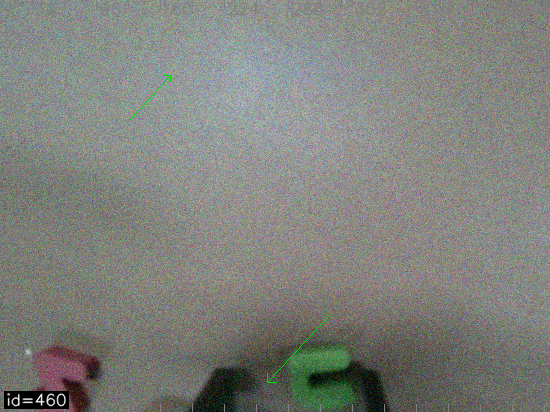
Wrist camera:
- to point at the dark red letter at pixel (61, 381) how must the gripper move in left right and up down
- 9.4cm to the left / 0.7cm up
